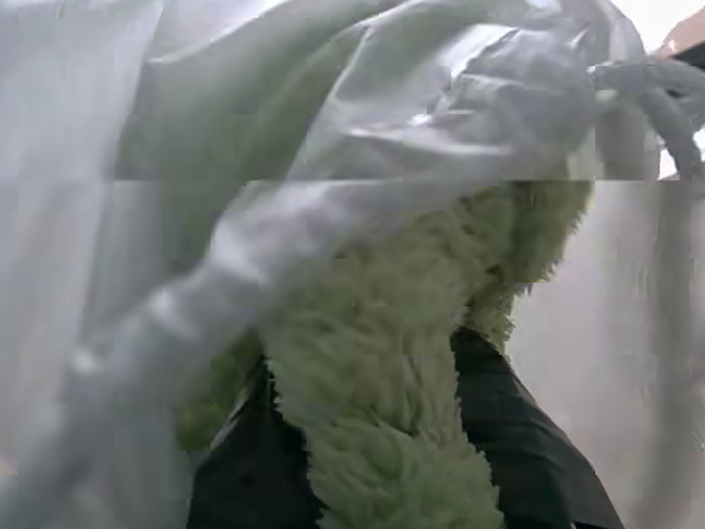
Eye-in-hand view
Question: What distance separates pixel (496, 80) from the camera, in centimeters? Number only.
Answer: 7.5

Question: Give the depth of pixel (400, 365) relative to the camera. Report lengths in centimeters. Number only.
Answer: 6.0

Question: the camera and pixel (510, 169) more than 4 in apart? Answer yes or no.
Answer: No

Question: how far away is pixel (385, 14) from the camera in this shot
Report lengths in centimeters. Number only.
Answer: 8.5

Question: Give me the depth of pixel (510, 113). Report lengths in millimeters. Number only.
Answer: 73

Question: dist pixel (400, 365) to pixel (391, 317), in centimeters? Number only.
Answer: 0.5

